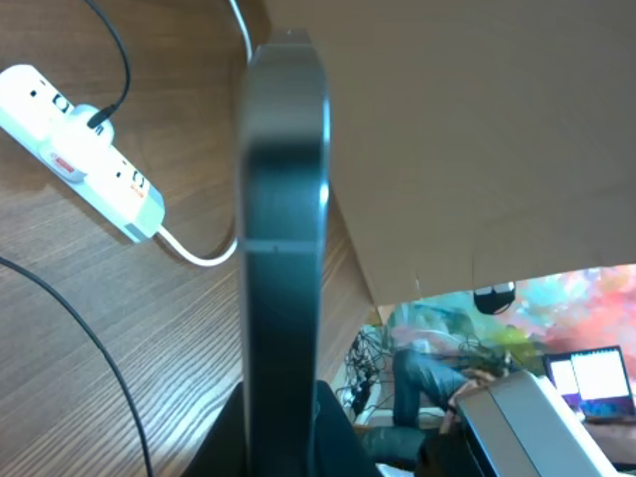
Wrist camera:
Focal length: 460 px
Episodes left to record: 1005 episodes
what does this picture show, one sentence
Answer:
A close-up robot or gripper camera view of a wood-grain surface with a power strip and cables, a dark metallic bar in front, and a cluttered room with a person at the lower right.
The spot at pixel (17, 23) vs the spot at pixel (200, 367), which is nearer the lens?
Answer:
The spot at pixel (17, 23).
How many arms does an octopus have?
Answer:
An octopus has eight arms.
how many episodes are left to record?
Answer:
1005 episodes
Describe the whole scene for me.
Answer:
A wrist or gripper camera looks over a brown wood-grain surface with a white power strip and some cables on it, with a plain brown panel beside it. A dark metallic bar runs up the middle of the view. At the lower right there's a cluttered background with a seated person, a lit screen, tangled cables and a colorful patterned area.
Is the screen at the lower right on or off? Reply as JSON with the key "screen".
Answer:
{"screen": "on"}
